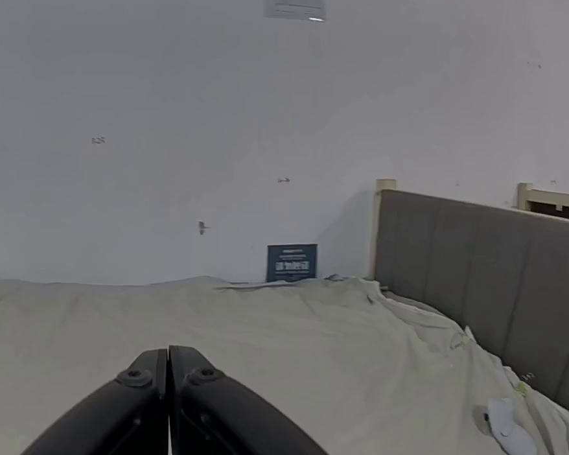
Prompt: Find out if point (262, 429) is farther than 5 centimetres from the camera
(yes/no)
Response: Yes

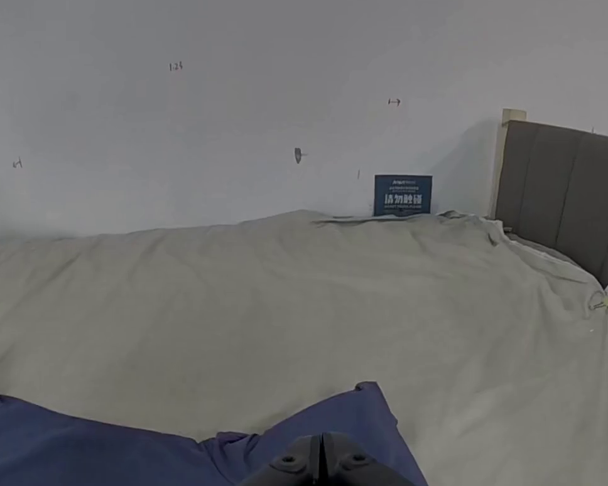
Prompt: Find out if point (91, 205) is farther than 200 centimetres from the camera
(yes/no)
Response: No

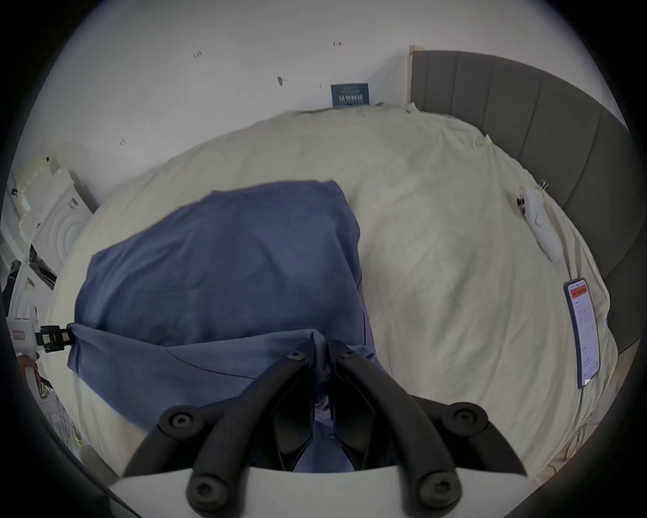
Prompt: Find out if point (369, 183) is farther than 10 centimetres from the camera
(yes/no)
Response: Yes

